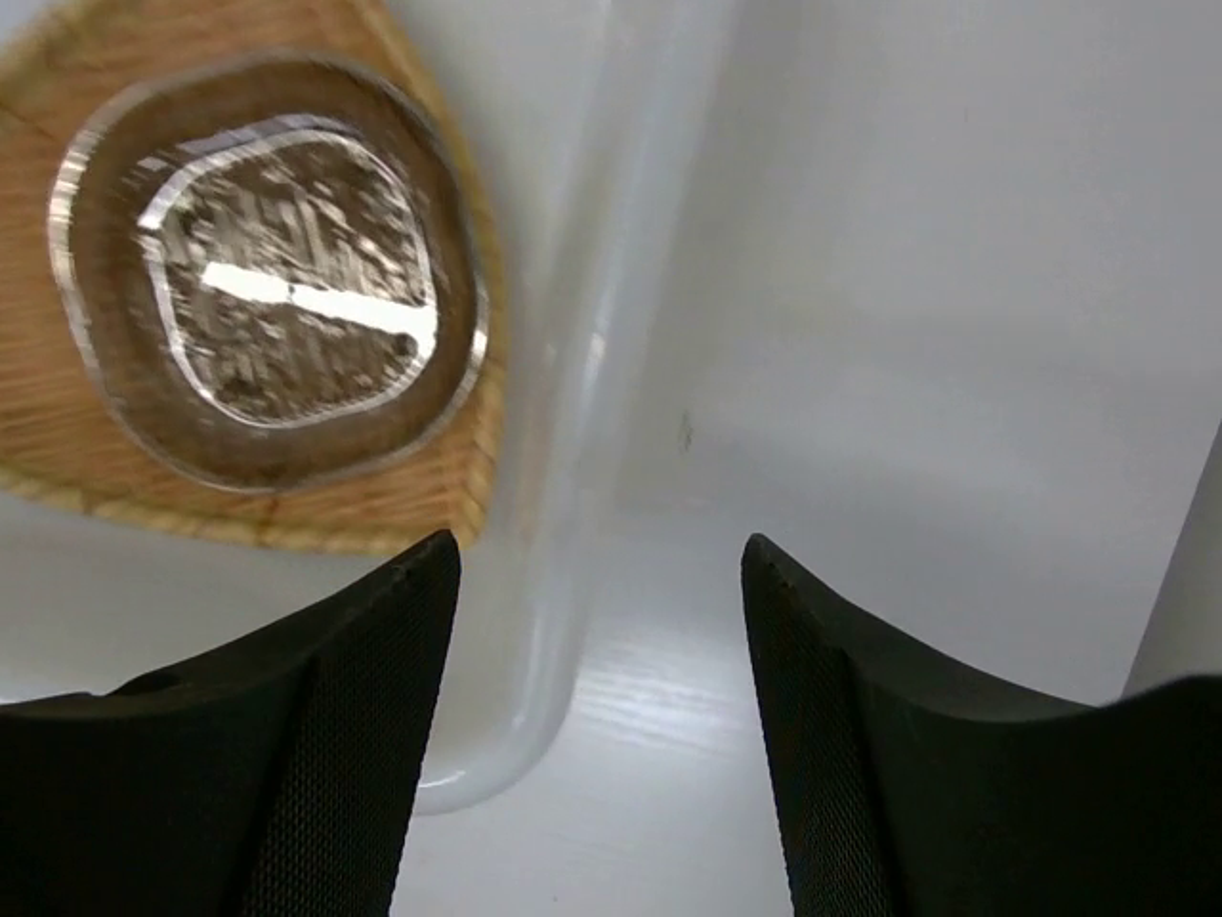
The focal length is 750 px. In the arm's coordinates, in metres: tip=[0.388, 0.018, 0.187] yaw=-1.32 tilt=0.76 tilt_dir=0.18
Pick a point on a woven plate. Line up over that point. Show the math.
Woven plate: at (65, 457)
Going straight down, the gripper lands at: (588, 453)
Gap right in the picture ≈ -0.195 m
Gap up in the picture ≈ 0.003 m
Picture right, in the arm's axes = (cos(yaw), sin(yaw)) = (cos(-1.32), sin(-1.32)) = (0.248, -0.969)
Picture up, in the arm's axes = (-sin(yaw), cos(yaw)) = (0.969, 0.248)
Move = gap right × picture right + gap up × picture up = -0.195 × (0.248, -0.969) + 0.003 × (0.969, 0.248) = (-0.045, 0.190) m
Target = tip + move = (0.388, 0.018) + (-0.045, 0.190) = (0.343, 0.208) m
Distance to move = √((-0.045)² + 0.190²) = 0.195 m
Lined up already (within 0.02 m)? 0.195 ≥ 0.02, so no
